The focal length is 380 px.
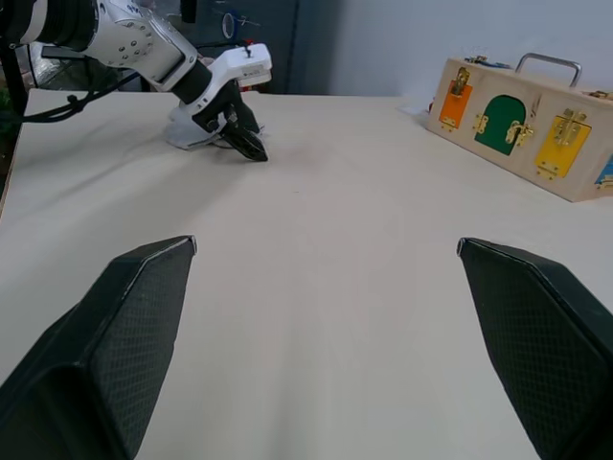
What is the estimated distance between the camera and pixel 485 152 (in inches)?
23.96

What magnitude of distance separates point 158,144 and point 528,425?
1.614 ft

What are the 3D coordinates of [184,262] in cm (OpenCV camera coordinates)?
(-3.1, 0.9, 9.5)

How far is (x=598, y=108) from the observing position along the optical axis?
0.47m

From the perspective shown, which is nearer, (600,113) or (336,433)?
(336,433)

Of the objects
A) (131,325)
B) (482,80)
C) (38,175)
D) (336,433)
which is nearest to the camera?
(131,325)

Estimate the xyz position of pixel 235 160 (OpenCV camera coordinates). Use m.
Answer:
(-0.091, -0.081, 0.470)

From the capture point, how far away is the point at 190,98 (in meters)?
0.43

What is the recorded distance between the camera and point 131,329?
6.5 cm

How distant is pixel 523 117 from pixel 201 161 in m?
0.46

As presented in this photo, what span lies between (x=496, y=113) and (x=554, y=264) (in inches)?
23.30

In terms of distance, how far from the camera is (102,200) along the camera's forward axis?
35.3 centimetres

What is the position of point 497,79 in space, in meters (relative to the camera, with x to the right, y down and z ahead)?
(0.288, -0.223, 0.572)

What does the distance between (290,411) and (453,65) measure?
622 mm

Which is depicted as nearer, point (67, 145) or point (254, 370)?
point (254, 370)

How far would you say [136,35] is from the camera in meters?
0.36

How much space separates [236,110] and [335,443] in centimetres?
36.7

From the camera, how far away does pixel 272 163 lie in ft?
1.57

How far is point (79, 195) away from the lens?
0.35 m

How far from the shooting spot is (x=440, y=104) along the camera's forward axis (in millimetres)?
667

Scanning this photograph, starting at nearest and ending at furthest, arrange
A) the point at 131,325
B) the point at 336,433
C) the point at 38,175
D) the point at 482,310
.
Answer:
1. the point at 131,325
2. the point at 482,310
3. the point at 336,433
4. the point at 38,175

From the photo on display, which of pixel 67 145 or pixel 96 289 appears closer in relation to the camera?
pixel 96 289

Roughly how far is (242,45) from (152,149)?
0.557 ft
